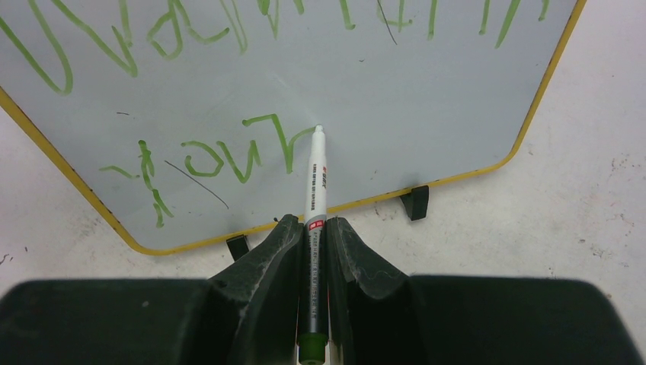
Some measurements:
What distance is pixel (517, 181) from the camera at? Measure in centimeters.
29 centimeters from the camera.
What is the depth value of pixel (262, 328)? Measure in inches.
Somewhere near 2 inches.
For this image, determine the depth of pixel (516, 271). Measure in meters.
It's 0.27 meters away.
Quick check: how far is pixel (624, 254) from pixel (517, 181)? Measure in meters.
~0.10 meters
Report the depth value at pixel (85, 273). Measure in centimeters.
Estimated at 25 centimeters.
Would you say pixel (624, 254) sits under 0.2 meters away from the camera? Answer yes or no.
No.
